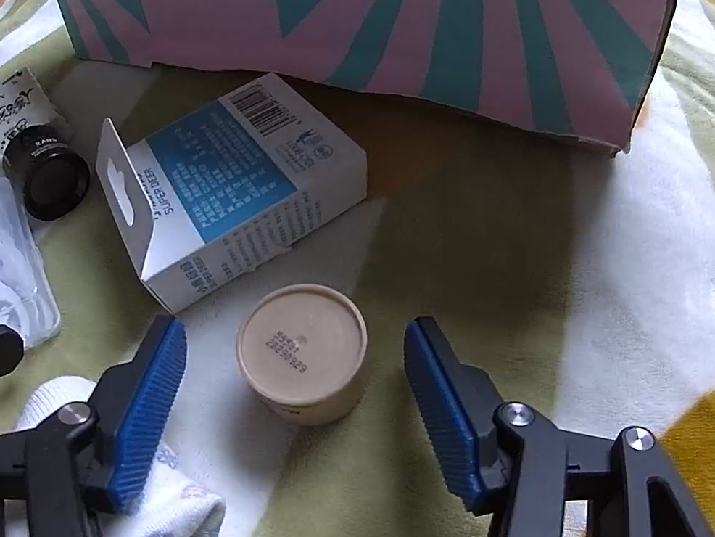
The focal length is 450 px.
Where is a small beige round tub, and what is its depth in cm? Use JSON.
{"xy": [303, 353], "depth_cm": 11.0}
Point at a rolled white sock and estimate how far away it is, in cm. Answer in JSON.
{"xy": [147, 531], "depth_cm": 7.2}
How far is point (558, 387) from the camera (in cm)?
10.4
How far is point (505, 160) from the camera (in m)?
0.159
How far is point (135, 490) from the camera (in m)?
0.072
